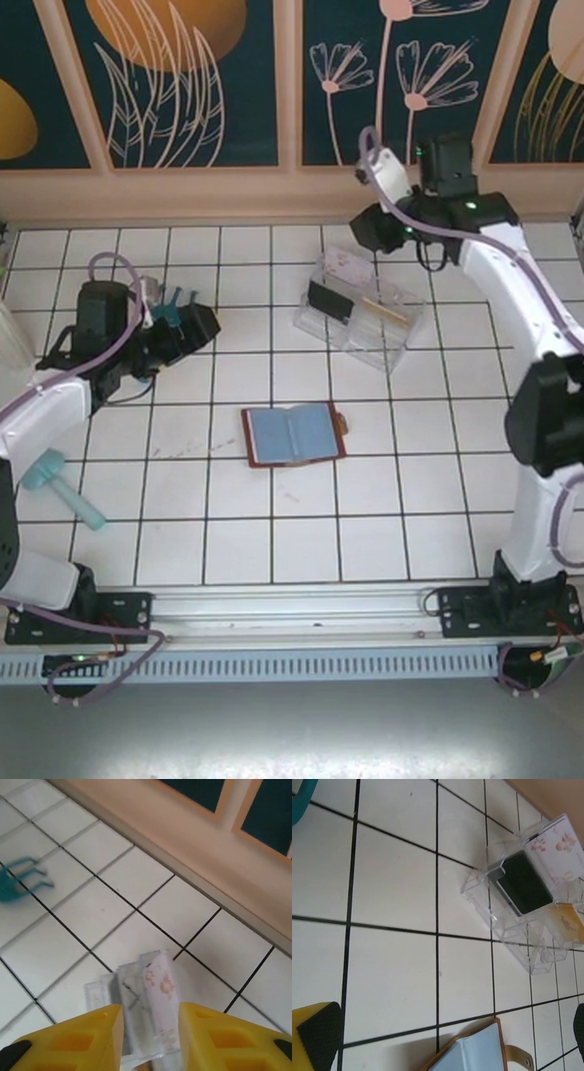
depth of the white floral-print card at [560, 840]:
28.7 cm
range to the dark card at [523, 883]:
29.7 cm
the yellowish card at [572, 925] distance from lens:
33.6 cm
pixel [317, 877] z-depth:
20.4 cm
less depth (pixel [314, 789] vs pixel [466, 934]):
pixel [314, 789]
more remote of pixel [370, 879] and pixel [460, 842]:
pixel [460, 842]
Euclidean distance the yellowish card at [572, 925] to the white floral-print card at [560, 840]:
12.5 cm
